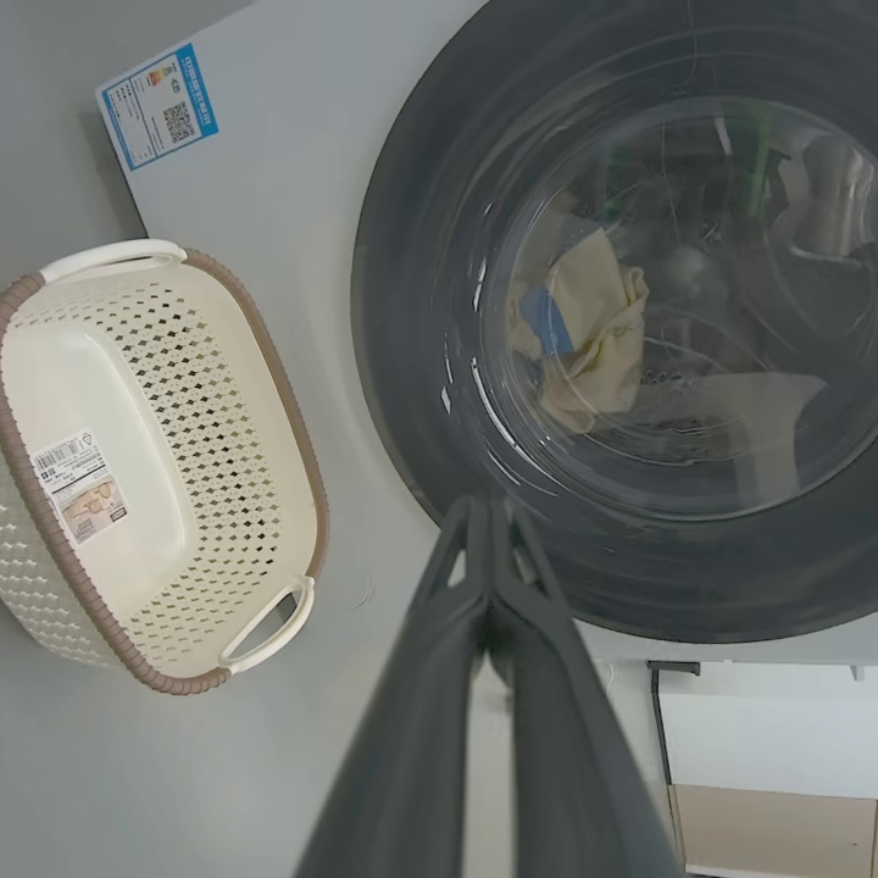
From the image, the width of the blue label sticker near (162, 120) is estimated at 2.8 inches.
